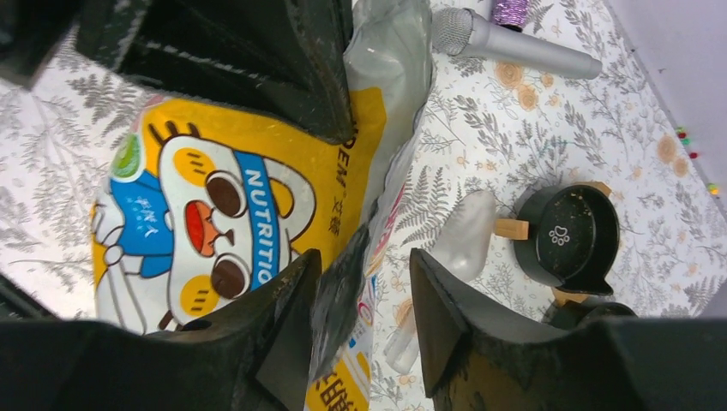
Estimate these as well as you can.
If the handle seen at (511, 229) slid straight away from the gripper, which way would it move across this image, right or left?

right

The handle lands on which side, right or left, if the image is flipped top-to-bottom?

right

